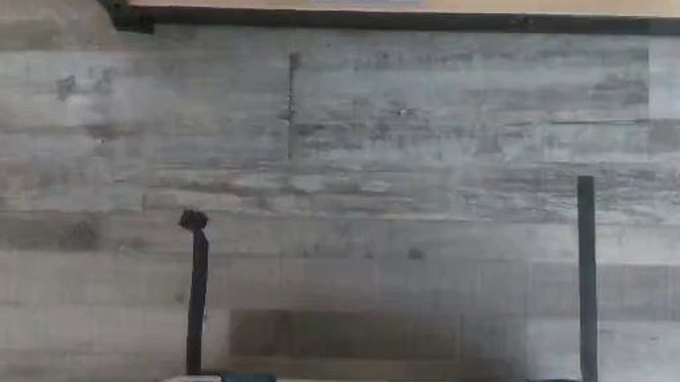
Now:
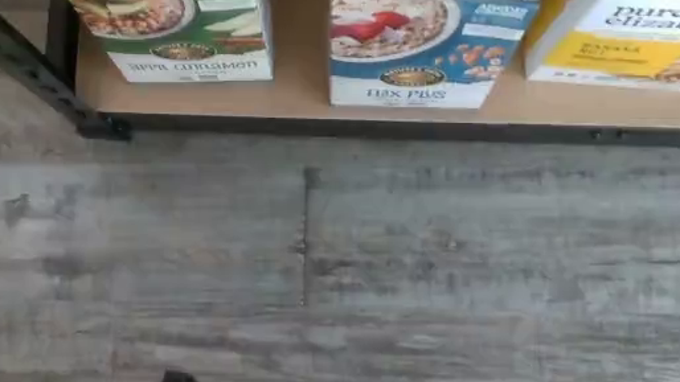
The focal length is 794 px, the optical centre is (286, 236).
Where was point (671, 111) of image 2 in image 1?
[564, 1]
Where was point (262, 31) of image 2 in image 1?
out of view
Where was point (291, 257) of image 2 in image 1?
[279, 122]
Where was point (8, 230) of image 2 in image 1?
[60, 104]
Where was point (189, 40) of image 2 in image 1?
out of view
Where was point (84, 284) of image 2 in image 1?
[119, 145]
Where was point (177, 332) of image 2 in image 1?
[192, 181]
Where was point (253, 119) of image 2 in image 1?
[249, 10]
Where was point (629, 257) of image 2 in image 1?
[537, 119]
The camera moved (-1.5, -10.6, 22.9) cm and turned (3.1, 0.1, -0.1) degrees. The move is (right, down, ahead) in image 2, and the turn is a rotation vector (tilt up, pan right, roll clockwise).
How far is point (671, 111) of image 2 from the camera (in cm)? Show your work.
Match in image 1: (564, 1)
Lens distortion: small
With the camera's turn undone = (564, 1) rotated by (-3.1, -0.1, 0.1) degrees = (559, 48)
Disparity in x = 559 - 671 = -112 px
Pixels from centre = 559 - 286 = 273 px
Depth = (focal length * move right - pixels from centre * move ahead) / disparity = (794 * (-1.5) - 273 * 22.9) / (-112) = (-1191 - 6251.7) / (-112) = -7442.7 / (-112) = 66.5 cm
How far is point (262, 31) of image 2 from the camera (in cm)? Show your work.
Match in image 1: out of view, so can't triangulate
Depth by eye: about 57.7 cm
